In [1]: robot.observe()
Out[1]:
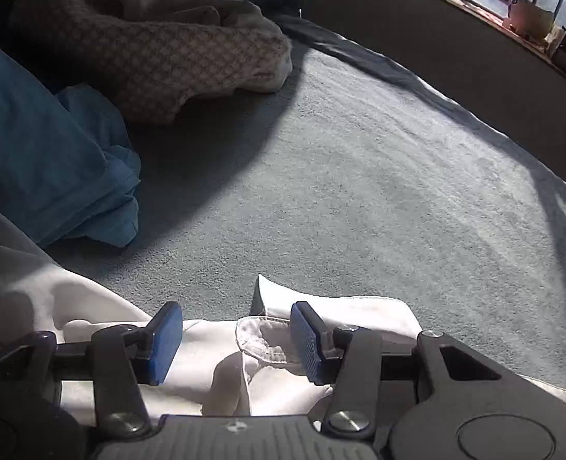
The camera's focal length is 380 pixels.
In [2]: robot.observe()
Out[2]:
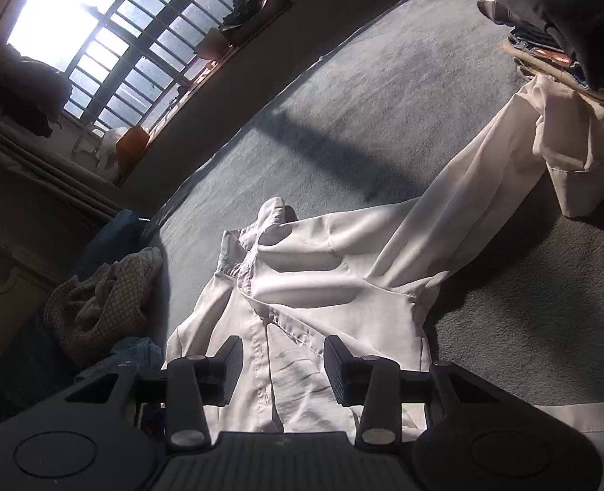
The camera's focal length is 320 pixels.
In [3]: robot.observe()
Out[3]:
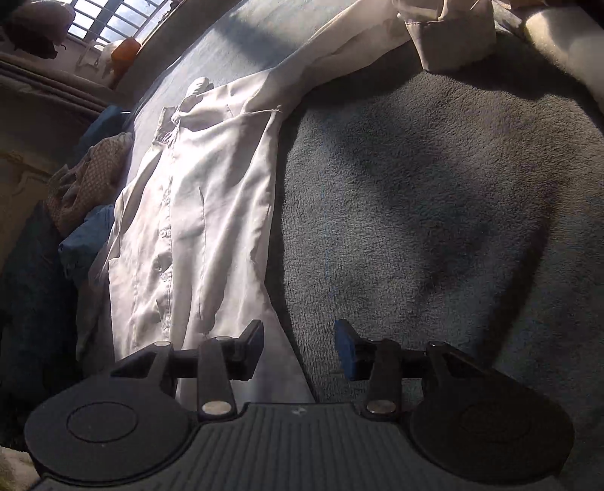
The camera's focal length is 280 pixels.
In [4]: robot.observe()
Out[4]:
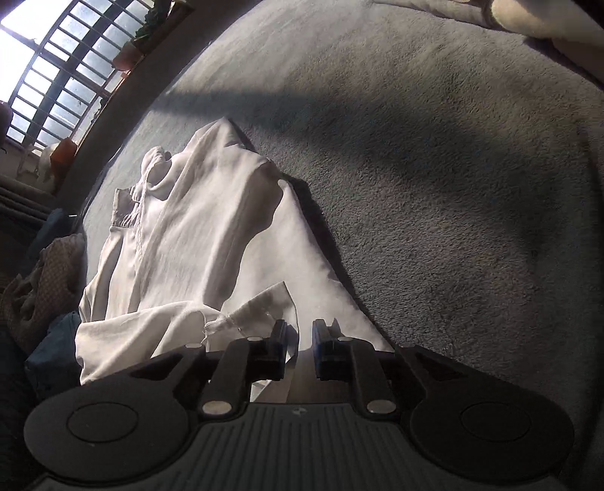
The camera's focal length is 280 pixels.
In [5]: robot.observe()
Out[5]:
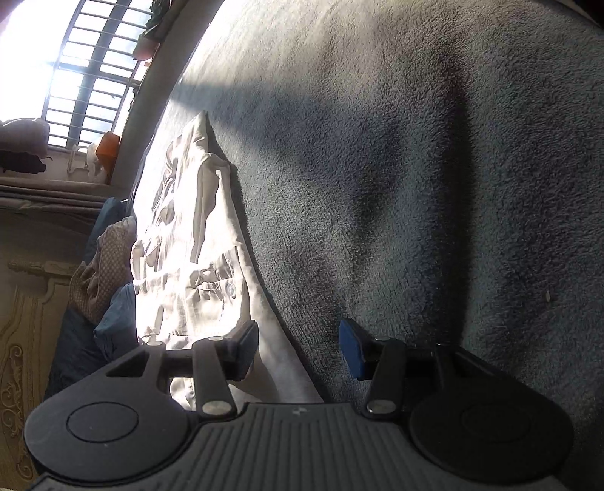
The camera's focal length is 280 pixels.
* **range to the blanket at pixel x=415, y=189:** 11.7 centimeters.
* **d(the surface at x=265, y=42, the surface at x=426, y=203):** 29.5 centimeters.
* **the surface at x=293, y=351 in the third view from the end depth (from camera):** 19.9 centimeters.
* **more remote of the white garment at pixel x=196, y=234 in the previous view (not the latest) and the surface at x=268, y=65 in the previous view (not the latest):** The surface at x=268, y=65 in the previous view (not the latest).
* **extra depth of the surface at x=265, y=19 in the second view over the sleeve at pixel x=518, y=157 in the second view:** 99.5 centimeters.
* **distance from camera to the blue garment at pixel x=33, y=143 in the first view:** 24.4 centimeters.
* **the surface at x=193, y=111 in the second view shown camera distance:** 144.6 centimeters.
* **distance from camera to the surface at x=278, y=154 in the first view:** 41.2 centimeters.
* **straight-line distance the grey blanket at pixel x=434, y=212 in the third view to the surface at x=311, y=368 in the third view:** 13.3 centimeters.
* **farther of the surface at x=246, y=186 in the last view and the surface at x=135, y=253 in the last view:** The surface at x=135, y=253 in the last view.
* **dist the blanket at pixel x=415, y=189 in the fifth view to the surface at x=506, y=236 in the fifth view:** 4.7 centimeters.
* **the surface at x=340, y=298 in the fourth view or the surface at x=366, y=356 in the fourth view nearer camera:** The surface at x=366, y=356 in the fourth view.
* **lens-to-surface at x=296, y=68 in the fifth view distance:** 20.2 centimeters.
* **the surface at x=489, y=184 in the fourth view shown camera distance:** 15.4 centimeters.
